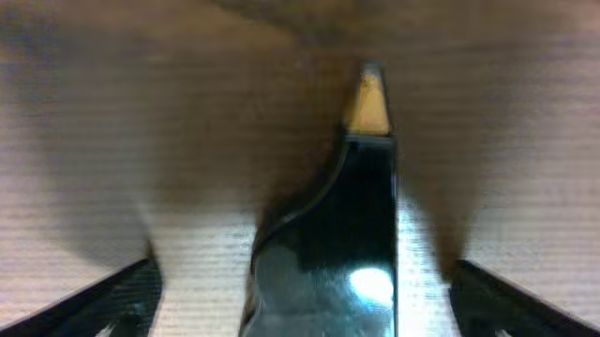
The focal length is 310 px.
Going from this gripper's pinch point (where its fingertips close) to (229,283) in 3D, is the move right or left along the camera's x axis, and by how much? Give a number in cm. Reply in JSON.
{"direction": "left", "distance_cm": 2.3}

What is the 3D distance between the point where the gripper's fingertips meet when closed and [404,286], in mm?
35

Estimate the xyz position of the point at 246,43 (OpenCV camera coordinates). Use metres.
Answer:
(-0.012, -0.028, 0.067)

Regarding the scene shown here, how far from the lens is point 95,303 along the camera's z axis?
2.62 inches

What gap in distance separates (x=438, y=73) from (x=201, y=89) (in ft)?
0.182

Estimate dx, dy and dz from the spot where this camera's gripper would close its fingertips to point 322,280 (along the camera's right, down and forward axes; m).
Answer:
(0.006, -0.006, -0.020)

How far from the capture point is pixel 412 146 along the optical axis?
0.257 feet

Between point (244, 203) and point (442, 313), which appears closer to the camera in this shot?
point (244, 203)

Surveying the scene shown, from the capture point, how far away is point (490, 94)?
72 mm

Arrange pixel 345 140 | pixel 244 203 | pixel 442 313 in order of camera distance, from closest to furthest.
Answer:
1. pixel 345 140
2. pixel 244 203
3. pixel 442 313

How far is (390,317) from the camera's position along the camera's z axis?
7.9 cm

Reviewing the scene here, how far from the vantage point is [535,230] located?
0.090m

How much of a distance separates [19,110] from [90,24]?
30 millimetres

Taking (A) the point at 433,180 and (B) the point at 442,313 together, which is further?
(B) the point at 442,313

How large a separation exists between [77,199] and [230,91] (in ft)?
0.180

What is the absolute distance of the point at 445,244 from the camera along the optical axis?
0.303ft

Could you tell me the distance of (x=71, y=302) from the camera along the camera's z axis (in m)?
0.065

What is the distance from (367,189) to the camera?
0.067 metres

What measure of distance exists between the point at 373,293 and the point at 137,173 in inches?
2.72

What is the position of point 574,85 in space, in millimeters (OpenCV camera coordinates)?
(65, -20, 72)

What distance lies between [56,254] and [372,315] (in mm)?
96

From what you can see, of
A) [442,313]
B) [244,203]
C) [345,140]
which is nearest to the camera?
[345,140]

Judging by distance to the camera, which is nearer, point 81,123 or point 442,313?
point 81,123

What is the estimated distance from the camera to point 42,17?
0.212 ft

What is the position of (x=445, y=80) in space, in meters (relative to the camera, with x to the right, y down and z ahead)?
(0.034, -0.021, 0.071)

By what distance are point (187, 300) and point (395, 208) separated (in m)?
0.077
